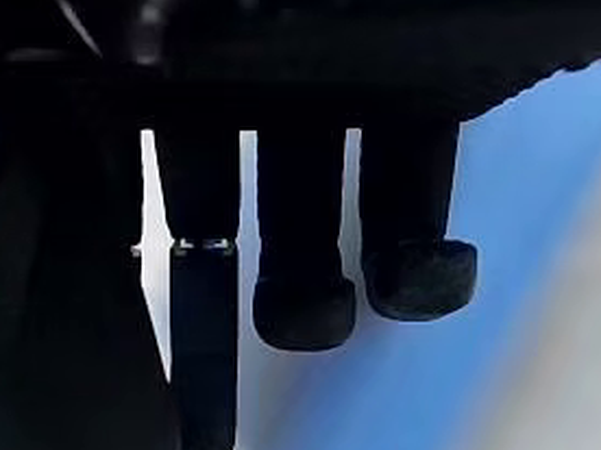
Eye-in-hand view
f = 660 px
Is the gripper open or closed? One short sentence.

It's too dark to tell whether the gripper is open or closed.

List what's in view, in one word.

Prongs

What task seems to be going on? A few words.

Unclear from this view

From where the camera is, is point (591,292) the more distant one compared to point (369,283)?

yes

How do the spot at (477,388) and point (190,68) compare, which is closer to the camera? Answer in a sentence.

Depth-wise, of the spot at (477,388) and point (190,68), the nearer is point (190,68).

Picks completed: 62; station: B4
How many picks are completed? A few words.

62 picks

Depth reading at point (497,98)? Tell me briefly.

The scene depth at point (497,98) is 8.7 cm.

